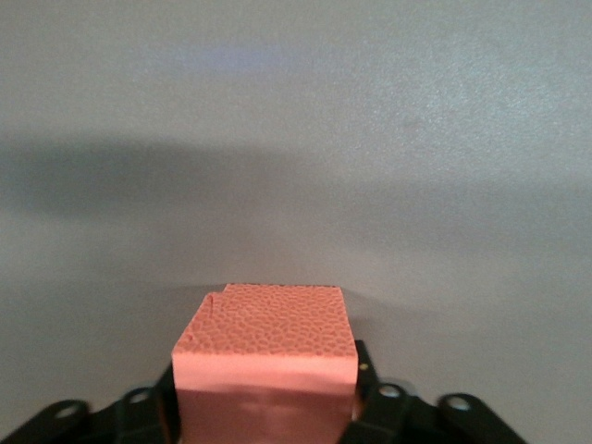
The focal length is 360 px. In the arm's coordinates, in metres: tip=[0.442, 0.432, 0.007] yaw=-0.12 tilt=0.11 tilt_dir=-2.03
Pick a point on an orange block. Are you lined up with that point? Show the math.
Orange block: at (265, 356)
Where the gripper would land: (274, 353)
Error right in the picture ≈ 0.002 m
Error up in the picture ≈ 0.030 m
Picture right, in the arm's axes = (cos(yaw), sin(yaw)) = (cos(-0.12), sin(-0.12)) = (0.993, -0.120)
Picture up, in the arm's axes = (-sin(yaw), cos(yaw)) = (0.120, 0.993)
Move = error right · picture right + error up · picture up = 0.002 · (0.993, -0.120) + 0.030 · (0.120, 0.993) = (0.006, 0.030) m
Goal = tip + move = (0.442, 0.432) + (0.006, 0.030) = (0.448, 0.462) m
Distance to move = √(0.006² + 0.030²) = 0.031 m
Lined up (within 0.02 m)? 0.031 ≥ 0.02, so no
